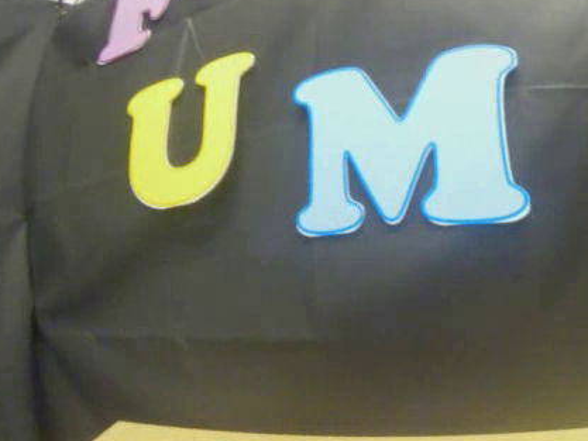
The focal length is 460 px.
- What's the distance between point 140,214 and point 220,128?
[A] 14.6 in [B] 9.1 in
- [B] 9.1 in
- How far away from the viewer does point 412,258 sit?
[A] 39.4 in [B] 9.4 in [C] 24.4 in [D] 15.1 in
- [C] 24.4 in
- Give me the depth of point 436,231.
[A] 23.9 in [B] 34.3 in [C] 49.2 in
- [A] 23.9 in
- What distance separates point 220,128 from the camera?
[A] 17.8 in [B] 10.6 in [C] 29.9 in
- [C] 29.9 in
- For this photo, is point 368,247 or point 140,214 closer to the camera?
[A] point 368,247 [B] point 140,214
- [A] point 368,247
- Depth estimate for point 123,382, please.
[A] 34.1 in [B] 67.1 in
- [A] 34.1 in
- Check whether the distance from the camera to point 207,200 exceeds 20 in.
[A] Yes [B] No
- [A] Yes
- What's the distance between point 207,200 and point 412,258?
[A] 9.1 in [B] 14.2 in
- [B] 14.2 in
